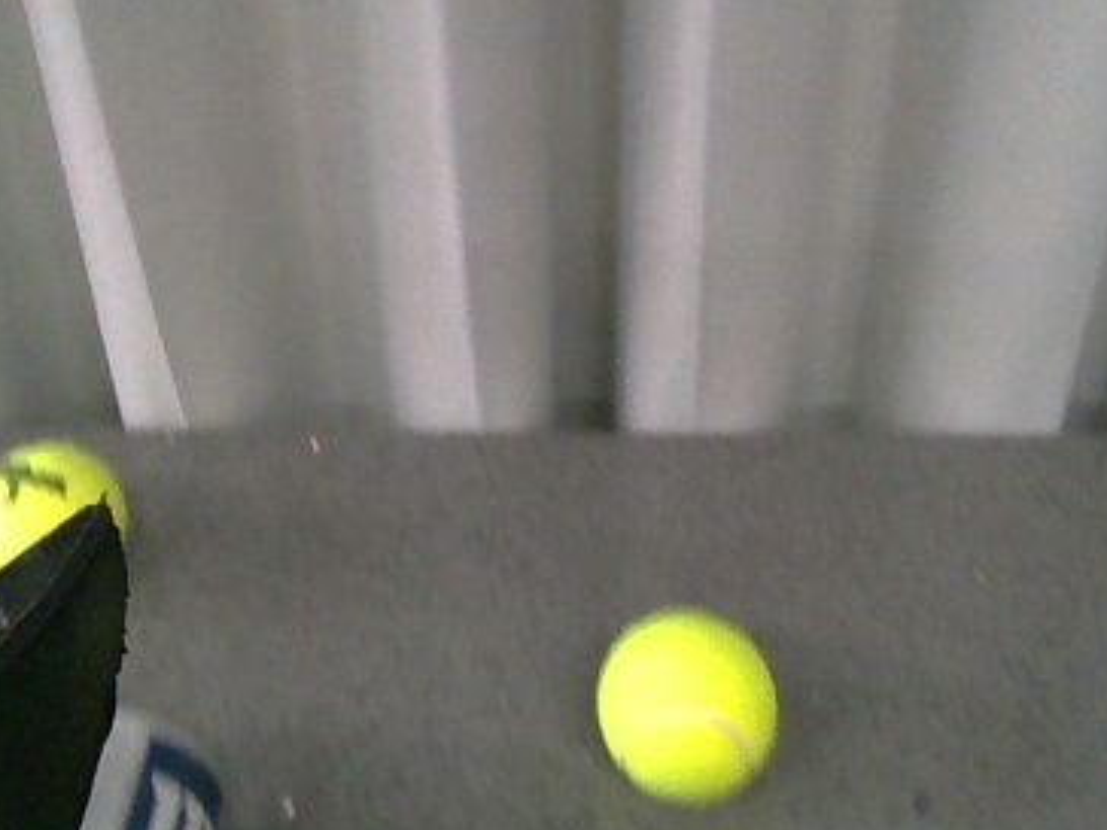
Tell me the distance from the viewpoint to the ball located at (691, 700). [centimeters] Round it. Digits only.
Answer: 44
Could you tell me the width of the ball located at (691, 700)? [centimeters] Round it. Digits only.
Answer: 7
